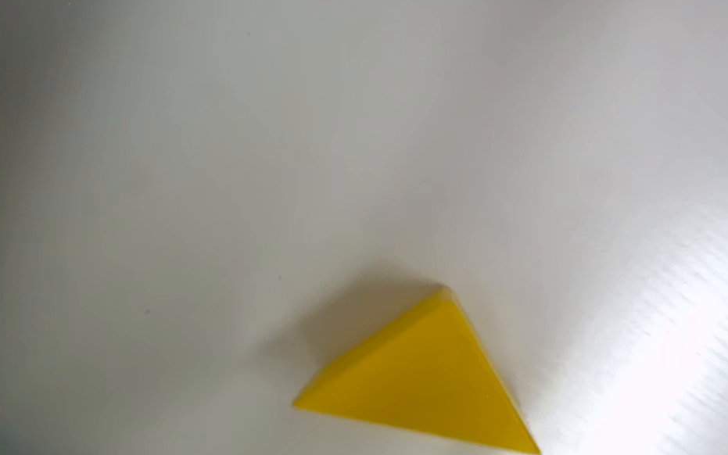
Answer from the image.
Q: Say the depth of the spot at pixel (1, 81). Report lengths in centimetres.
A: Approximately 15.7 centimetres.
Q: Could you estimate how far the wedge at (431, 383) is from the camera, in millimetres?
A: Approximately 130 millimetres.
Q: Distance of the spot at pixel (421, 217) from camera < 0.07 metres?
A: No.
